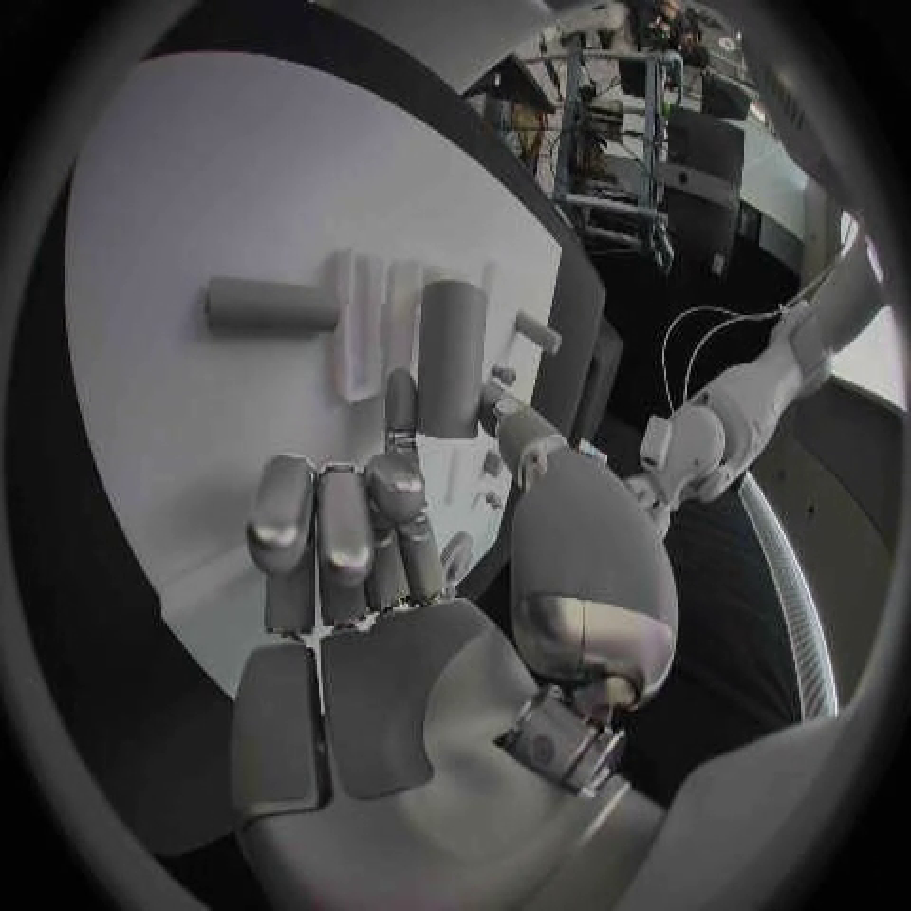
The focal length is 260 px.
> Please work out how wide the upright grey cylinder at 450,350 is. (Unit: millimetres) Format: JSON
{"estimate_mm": 32}
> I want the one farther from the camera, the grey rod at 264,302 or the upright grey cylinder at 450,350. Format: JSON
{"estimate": "upright grey cylinder"}
